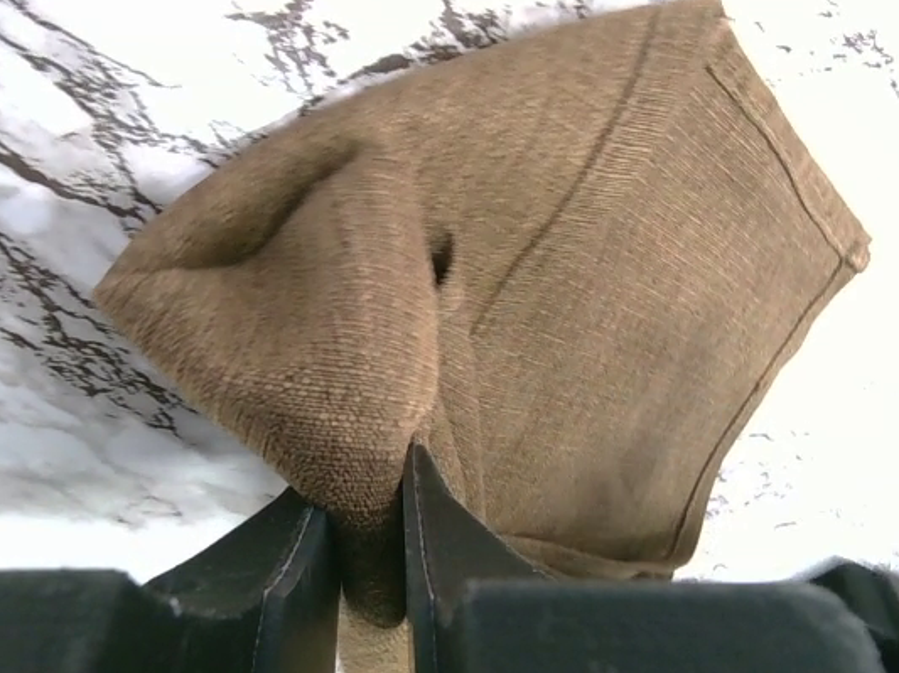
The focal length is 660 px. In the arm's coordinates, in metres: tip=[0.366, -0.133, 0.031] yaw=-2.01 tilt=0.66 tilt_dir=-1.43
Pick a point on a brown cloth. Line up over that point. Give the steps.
Brown cloth: pixel (545, 255)
Where the gripper would land: (341, 427)
Gap right in the image ~ 0.058 m
Gap up in the image ~ 0.034 m
Image right, in the arm's axes = (cos(yaw), sin(yaw)) = (cos(-2.01), sin(-2.01)) = (-0.425, -0.905)
Image up, in the arm's axes = (-sin(yaw), cos(yaw)) = (0.905, -0.425)
Move = gap right * image right + gap up * image up = 0.058 * (-0.425, -0.905) + 0.034 * (0.905, -0.425) = (0.006, -0.067) m
Goal = tip + move = (0.366, -0.133) + (0.006, -0.067) = (0.372, -0.200) m
Length of the move = sqrt(0.006**2 + (-0.067)**2) = 0.067 m
Already lined up (within 0.02 m)? 0.067 >= 0.02, so no
